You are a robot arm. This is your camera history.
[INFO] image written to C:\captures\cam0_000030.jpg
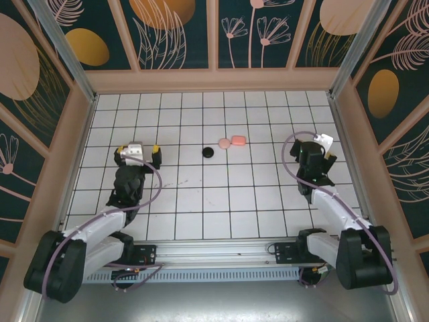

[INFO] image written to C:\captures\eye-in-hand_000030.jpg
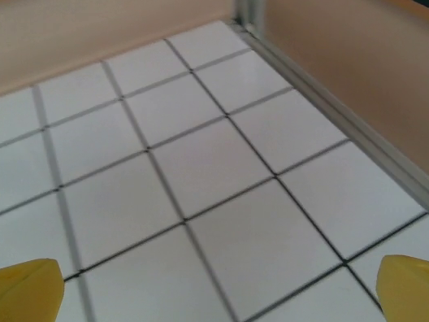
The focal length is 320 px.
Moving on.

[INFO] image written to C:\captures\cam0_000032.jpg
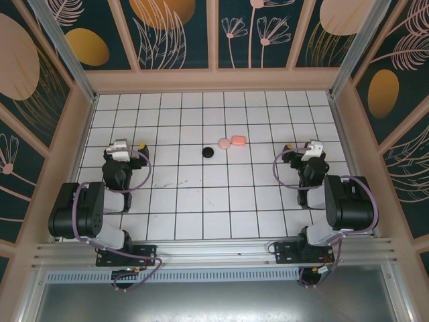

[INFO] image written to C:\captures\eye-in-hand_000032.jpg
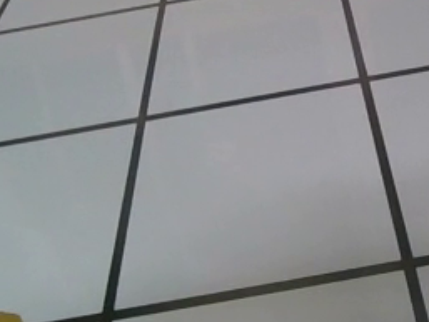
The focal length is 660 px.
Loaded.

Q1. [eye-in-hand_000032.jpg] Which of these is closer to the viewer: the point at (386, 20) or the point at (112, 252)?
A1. point at (112, 252)

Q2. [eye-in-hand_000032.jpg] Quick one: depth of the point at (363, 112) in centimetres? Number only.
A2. 26.8

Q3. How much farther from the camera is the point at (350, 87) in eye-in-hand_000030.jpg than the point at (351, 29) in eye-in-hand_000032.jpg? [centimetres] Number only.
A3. 8.5

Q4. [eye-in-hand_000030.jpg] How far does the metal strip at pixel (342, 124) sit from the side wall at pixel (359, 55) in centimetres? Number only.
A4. 8.6

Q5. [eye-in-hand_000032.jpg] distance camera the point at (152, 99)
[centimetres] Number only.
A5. 31.1

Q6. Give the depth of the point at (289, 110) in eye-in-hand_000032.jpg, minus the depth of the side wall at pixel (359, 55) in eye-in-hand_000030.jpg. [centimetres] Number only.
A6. -9.1

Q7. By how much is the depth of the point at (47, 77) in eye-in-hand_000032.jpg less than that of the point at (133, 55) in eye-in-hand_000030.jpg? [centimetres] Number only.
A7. 12.2

